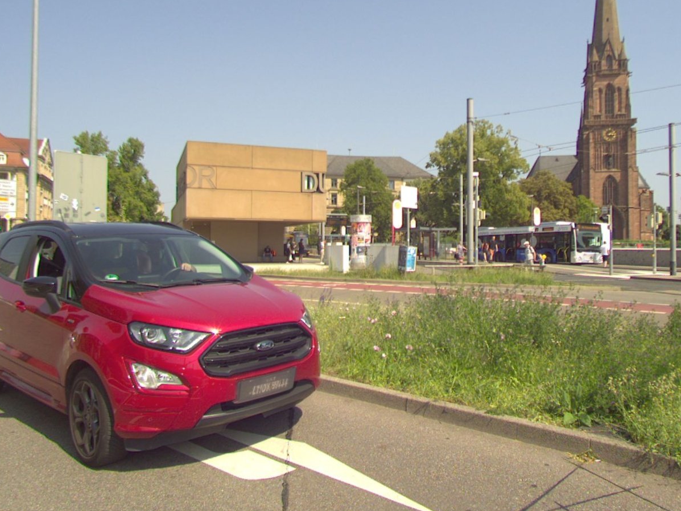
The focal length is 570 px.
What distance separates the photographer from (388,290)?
1765 cm

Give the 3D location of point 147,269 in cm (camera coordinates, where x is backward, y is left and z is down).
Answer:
(-554, 184, 12)

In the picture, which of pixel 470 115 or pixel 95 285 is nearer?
pixel 95 285

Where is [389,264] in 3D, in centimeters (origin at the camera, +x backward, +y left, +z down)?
(-2228, -194, 36)

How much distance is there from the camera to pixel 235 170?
36.4m

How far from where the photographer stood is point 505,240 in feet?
142

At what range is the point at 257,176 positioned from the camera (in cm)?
3680

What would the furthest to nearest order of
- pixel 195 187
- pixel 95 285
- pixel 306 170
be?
pixel 306 170, pixel 195 187, pixel 95 285

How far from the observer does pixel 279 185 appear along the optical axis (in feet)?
122

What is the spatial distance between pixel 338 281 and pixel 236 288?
17.3m

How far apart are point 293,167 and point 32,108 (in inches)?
947

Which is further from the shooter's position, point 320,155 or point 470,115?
point 320,155

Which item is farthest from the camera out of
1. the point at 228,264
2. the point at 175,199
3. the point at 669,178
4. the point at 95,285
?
the point at 175,199

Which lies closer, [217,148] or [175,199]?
[217,148]

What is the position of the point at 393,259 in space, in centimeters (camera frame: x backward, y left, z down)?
(-2218, -207, 16)

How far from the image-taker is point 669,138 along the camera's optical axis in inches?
1036

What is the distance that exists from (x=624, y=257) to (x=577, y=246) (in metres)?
11.4

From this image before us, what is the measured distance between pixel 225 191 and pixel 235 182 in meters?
0.86

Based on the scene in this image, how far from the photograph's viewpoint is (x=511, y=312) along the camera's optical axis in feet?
22.3

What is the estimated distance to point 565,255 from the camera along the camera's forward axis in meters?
37.7

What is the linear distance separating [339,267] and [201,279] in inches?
765

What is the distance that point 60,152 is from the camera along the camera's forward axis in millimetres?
12332

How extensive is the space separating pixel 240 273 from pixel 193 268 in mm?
541
